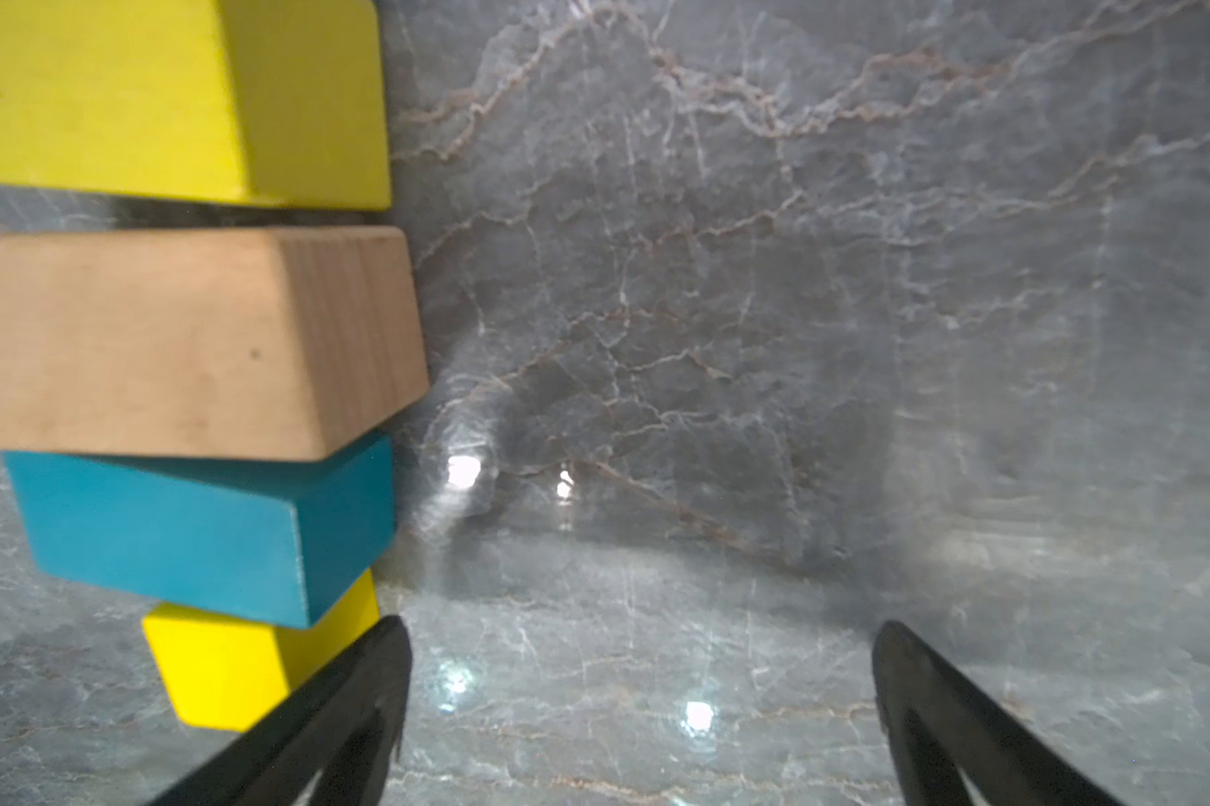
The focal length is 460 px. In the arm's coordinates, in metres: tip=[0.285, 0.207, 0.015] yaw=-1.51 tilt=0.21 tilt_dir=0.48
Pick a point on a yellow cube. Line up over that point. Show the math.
Yellow cube: pixel (167, 94)
Spot straight below the gripper: (640, 619)
Gap right in the picture ≈ -0.051 m
Gap up in the picture ≈ 0.089 m
Picture right, in the arm's axes = (cos(yaw), sin(yaw)) = (cos(-1.51), sin(-1.51)) = (0.061, -0.998)
Picture up, in the arm's axes = (-sin(yaw), cos(yaw)) = (0.998, 0.061)
Move = gap right * picture right + gap up * picture up = -0.051 * (0.061, -0.998) + 0.089 * (0.998, 0.061) = (0.086, 0.056) m
Goal = tip + move = (0.285, 0.207) + (0.086, 0.056) = (0.371, 0.263) m
Distance to move = sqrt(0.086^2 + 0.056^2) = 0.103 m
Lined up already (within 0.02 m)? 0.103 >= 0.02, so no
